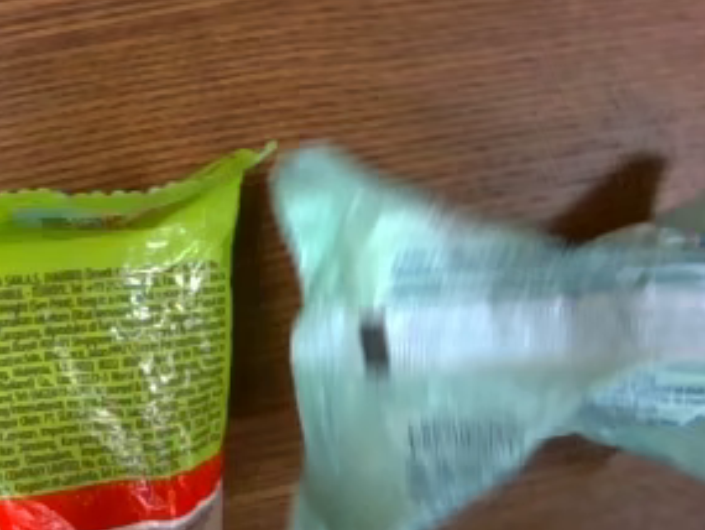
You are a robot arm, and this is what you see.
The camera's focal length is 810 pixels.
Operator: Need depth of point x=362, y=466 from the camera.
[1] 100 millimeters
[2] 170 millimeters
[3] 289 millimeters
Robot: 2
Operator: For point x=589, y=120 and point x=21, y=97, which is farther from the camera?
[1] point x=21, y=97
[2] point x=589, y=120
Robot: 2
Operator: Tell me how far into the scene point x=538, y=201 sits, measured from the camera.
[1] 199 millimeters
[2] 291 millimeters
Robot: 1
